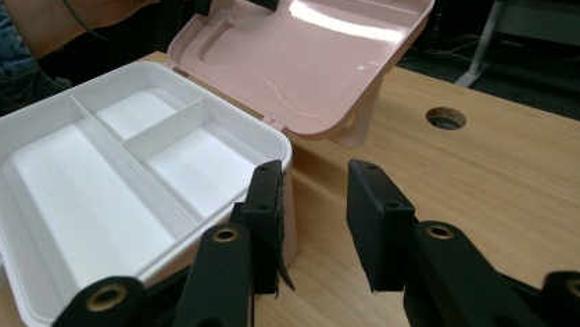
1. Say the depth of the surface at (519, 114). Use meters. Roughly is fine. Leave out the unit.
0.39
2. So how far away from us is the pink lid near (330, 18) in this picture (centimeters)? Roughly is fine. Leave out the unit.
29
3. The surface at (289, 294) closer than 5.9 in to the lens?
no
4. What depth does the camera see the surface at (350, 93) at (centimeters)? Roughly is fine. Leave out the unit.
24
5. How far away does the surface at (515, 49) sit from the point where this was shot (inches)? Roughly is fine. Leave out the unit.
70
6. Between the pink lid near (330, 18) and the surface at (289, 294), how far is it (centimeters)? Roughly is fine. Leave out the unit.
26
